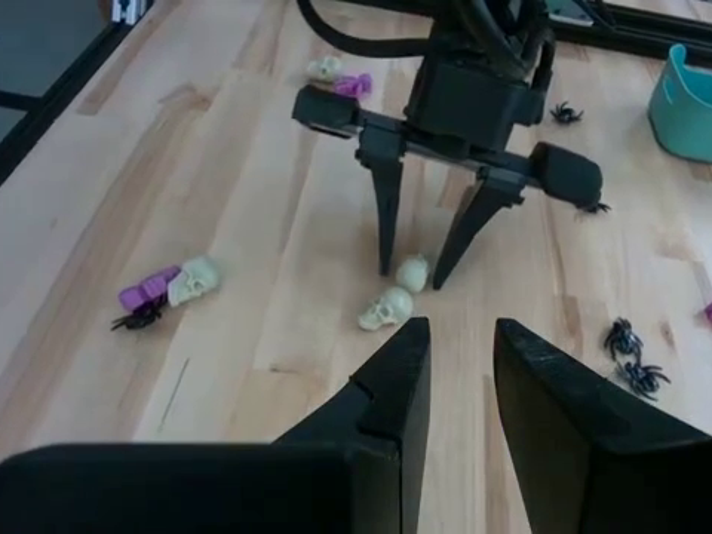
Query: To reach where the cream skull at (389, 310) sits, must the black spider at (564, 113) move closer to the camera or farther from the camera?
[A] farther
[B] closer
Result: [B] closer
Query: Imagine someone sliding the cream skull over to the black spider. Right or left, in the image?
[A] right
[B] left
Result: [A] right
Query: If the robot picked up the cream skull and carried it over to the black spider, would it move up or down in the image?
[A] up
[B] down
Result: [A] up
